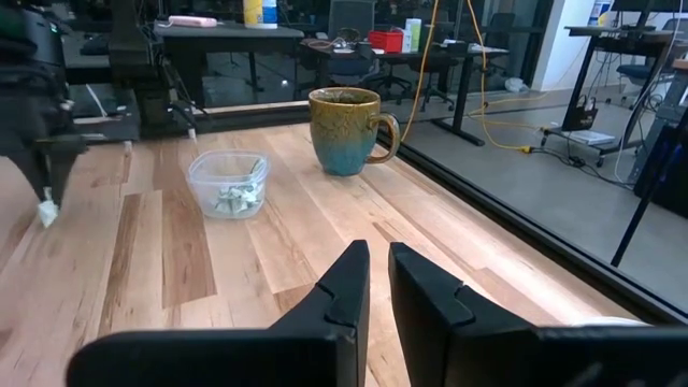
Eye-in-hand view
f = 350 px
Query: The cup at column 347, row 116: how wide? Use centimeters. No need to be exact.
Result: Close to 12 cm.
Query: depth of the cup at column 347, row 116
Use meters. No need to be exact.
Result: The depth is 0.46 m.
